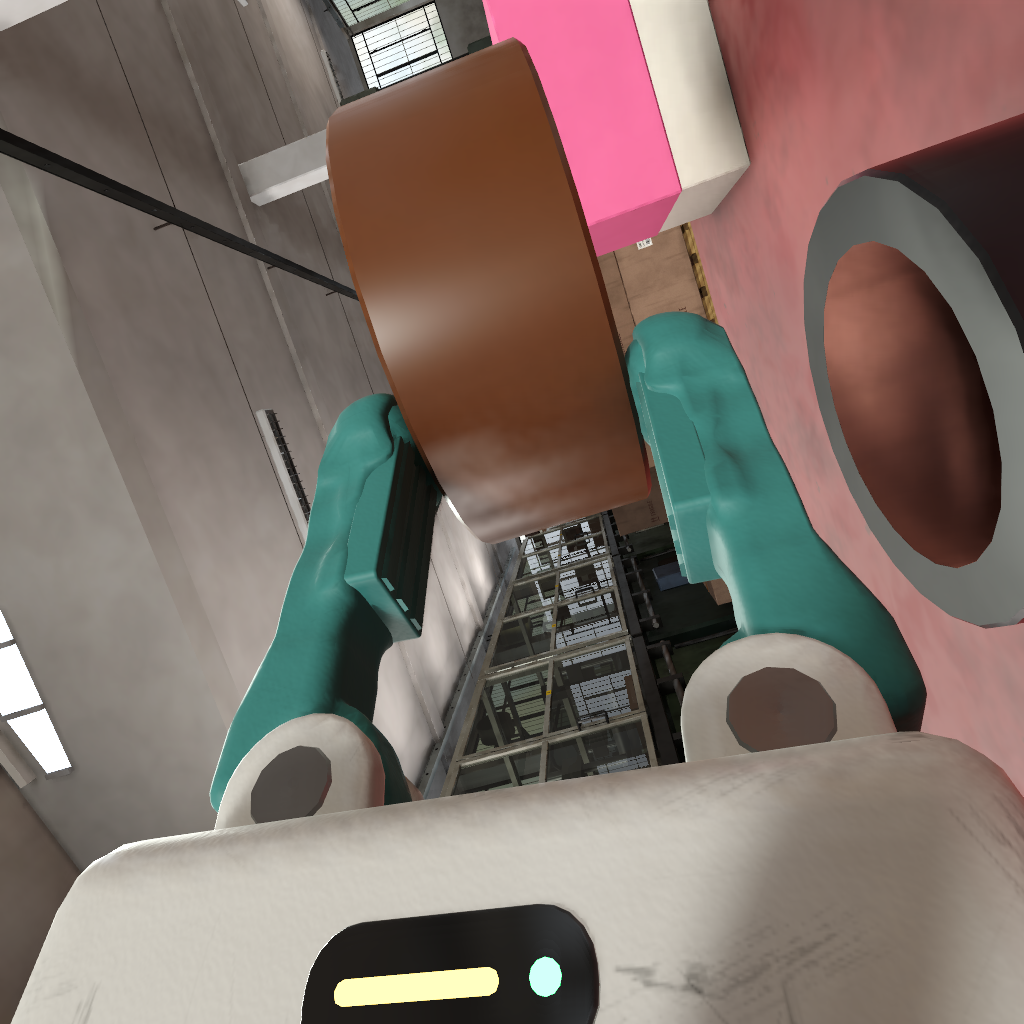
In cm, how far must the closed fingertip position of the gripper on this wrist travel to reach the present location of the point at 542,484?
1.3

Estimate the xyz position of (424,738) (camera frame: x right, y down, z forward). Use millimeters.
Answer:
(-937, 2424, 7435)

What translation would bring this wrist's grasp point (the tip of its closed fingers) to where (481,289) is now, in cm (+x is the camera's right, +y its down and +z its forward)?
(-0.7, -1.6, -1.8)

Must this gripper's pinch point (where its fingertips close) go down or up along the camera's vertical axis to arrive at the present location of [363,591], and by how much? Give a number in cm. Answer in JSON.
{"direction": "down", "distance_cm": 2.8}

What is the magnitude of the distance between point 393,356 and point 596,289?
0.105ft

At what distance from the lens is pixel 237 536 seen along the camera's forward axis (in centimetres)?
502.3

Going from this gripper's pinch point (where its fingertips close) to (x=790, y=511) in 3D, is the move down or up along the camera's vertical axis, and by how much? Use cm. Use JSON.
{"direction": "down", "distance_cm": 1.7}

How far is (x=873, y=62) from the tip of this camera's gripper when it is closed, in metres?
0.185

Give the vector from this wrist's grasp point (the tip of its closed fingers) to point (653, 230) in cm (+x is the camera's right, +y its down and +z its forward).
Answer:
(8.3, -15.4, 30.2)

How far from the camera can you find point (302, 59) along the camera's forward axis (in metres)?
11.528

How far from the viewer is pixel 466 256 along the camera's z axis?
103 millimetres

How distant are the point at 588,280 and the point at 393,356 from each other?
0.031 m

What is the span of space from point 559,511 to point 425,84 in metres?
0.076

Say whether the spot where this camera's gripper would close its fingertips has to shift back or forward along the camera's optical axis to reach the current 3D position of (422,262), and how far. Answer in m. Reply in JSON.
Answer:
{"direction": "back", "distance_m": 0.018}

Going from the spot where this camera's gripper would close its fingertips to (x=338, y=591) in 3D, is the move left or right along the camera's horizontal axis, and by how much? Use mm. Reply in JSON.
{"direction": "left", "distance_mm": 26}

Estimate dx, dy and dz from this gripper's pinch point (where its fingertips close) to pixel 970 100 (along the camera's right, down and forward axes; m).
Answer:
(0.113, -0.087, 0.054)

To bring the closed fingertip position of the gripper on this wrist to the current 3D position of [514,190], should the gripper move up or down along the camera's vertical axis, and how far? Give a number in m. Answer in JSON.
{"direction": "up", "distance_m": 0.030}

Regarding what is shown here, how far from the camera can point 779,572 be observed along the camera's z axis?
0.075m

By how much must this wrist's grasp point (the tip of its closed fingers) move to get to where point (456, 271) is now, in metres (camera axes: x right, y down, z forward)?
(-0.011, -0.018, -0.019)

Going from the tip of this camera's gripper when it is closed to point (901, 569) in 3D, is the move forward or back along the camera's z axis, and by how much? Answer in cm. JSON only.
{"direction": "forward", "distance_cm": 6.3}
